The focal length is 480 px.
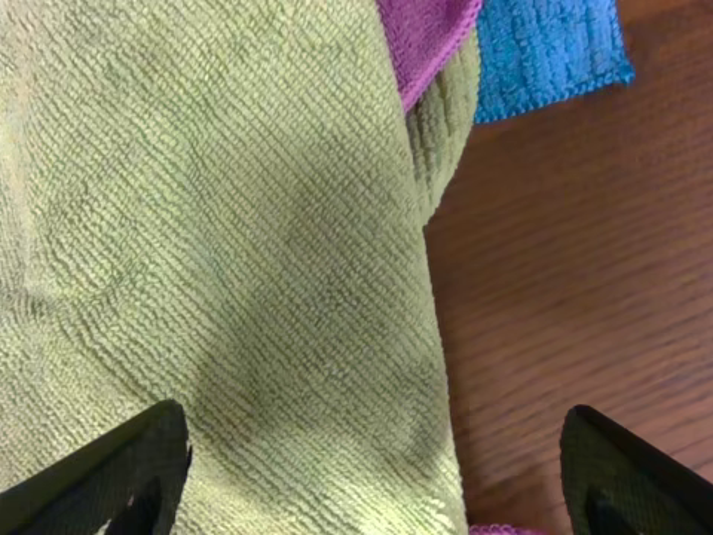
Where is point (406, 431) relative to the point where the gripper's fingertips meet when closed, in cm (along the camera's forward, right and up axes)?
(1.2, 0.9, -0.2)

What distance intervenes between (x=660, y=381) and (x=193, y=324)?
0.13 meters

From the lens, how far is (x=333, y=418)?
0.352 feet

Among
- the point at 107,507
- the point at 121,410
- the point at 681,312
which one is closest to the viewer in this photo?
the point at 107,507

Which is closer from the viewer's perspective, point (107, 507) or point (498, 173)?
point (107, 507)

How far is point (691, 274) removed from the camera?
0.14m

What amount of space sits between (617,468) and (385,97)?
0.09 m

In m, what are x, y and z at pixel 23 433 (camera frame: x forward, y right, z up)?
(0.113, -0.077, -0.038)

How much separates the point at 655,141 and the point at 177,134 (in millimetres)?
139

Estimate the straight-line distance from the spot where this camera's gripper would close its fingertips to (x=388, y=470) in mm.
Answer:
17

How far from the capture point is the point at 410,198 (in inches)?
4.35

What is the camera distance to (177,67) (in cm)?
10.9

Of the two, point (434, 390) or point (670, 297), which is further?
point (670, 297)

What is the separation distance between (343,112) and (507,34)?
72 millimetres

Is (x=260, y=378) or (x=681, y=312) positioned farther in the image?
(x=681, y=312)

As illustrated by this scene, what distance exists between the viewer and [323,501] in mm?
106

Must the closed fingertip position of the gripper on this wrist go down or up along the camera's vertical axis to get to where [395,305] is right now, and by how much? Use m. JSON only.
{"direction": "up", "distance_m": 0.026}

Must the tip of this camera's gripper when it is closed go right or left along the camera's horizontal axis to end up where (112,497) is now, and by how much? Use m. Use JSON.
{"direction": "left", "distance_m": 0.038}

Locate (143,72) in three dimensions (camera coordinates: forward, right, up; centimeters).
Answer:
(11.0, -4.8, 4.4)

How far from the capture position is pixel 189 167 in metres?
0.11

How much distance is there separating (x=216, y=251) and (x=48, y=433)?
0.184 feet

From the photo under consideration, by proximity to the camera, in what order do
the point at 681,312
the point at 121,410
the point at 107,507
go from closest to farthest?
1. the point at 107,507
2. the point at 121,410
3. the point at 681,312

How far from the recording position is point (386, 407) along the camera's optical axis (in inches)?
4.21

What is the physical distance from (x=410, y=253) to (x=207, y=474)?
0.218 feet

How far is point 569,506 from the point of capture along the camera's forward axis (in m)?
0.09

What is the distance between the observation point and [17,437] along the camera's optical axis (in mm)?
113

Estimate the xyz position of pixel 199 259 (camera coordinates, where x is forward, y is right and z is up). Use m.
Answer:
(0.108, -0.035, 0.002)
